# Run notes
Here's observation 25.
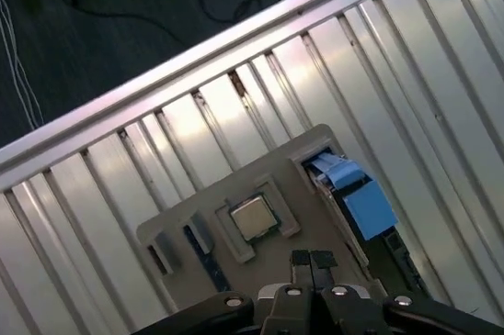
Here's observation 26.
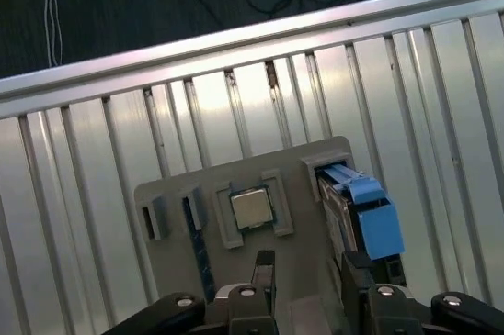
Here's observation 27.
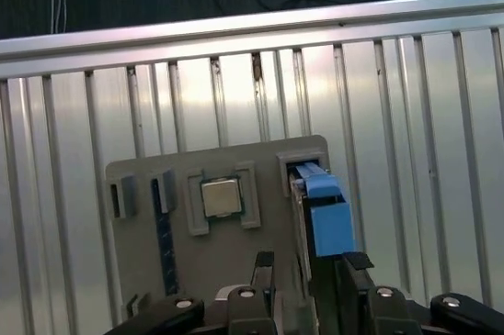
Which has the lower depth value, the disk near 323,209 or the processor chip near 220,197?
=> Between the processor chip near 220,197 and the disk near 323,209, the nearer to the camera turns out to be the disk.
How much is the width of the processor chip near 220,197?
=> The real width of the processor chip near 220,197 is roughly 34 millimetres.
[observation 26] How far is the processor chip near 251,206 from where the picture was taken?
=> The processor chip near 251,206 lies at roughly 327 millimetres from the camera.
